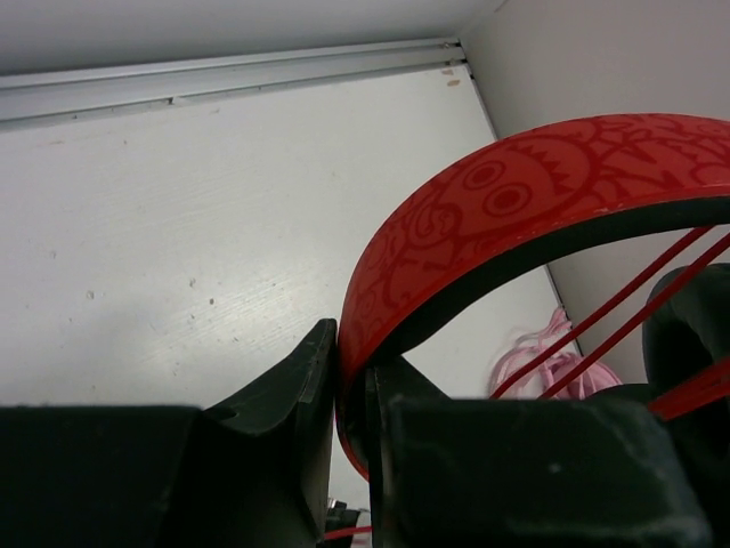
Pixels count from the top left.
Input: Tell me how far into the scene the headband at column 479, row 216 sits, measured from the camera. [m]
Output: 0.092 m.
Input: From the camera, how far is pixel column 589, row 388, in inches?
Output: 28.8 in.
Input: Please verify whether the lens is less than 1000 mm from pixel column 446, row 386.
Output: Yes.
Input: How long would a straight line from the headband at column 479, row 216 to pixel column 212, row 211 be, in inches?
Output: 16.7 in.
